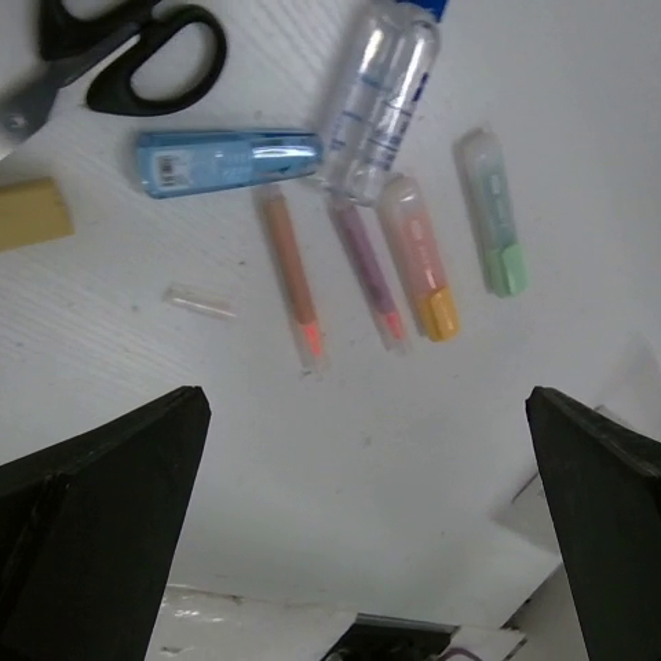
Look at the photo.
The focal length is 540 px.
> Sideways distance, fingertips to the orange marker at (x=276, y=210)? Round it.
For the orange marker at (x=276, y=210): 5 cm left.
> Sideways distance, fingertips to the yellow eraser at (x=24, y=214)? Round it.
For the yellow eraser at (x=24, y=214): 14 cm left.
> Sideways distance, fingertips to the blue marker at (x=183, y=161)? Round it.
For the blue marker at (x=183, y=161): 8 cm left.
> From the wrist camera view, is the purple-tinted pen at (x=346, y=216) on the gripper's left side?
Yes.
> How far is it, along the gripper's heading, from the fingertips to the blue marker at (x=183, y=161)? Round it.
Close to 12 cm.
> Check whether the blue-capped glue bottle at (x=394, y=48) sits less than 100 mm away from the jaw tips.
No.
